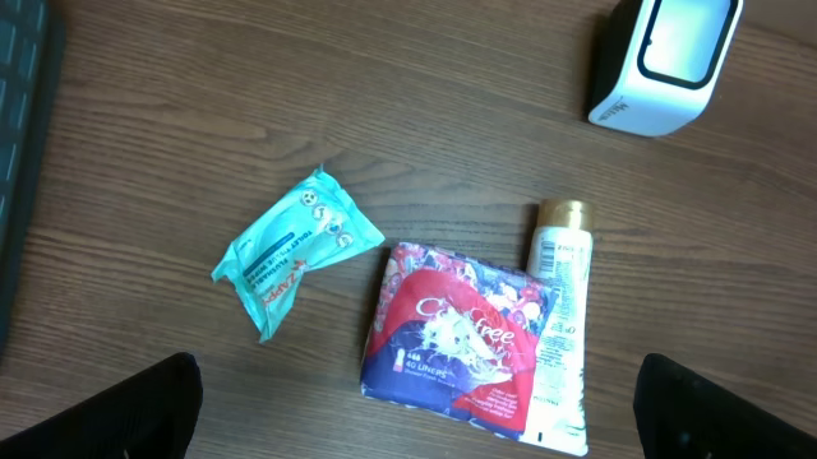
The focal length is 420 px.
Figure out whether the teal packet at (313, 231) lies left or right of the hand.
left
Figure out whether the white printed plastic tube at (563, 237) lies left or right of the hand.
right
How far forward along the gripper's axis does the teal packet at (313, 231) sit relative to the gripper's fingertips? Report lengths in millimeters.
about 225 mm
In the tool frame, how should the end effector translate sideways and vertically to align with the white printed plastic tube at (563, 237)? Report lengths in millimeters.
right 127 mm / down 82 mm
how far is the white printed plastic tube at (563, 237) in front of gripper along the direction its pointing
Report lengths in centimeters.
about 23 cm
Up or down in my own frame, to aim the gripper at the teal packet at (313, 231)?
down
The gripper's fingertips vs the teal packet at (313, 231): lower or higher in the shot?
lower
